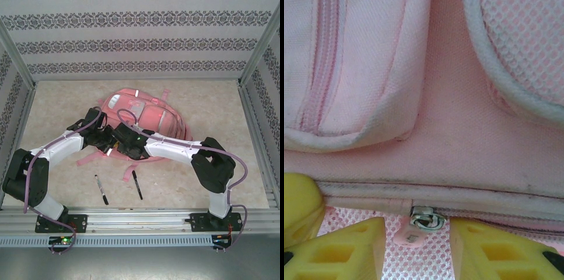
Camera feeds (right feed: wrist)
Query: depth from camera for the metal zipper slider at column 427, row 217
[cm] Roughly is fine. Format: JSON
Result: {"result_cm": 8}
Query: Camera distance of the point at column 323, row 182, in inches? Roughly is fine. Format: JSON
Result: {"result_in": 3}
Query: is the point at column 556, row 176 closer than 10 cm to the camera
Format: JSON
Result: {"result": true}
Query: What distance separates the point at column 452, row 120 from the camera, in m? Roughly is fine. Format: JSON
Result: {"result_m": 0.08}
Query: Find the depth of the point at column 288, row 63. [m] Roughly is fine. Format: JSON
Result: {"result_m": 0.09}
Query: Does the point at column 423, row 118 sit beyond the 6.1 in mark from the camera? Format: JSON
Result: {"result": false}
